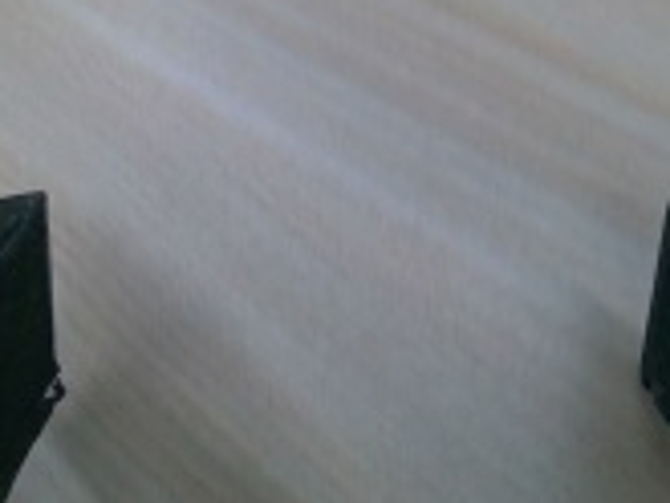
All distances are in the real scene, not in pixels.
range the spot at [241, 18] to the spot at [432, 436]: 2.6 inches
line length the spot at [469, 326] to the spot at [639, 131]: 1.5 inches
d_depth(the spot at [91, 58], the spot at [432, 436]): 0.8 inches
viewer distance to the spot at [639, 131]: 5.0 inches
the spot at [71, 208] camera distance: 4.7 inches
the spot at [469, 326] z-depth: 4.5 inches
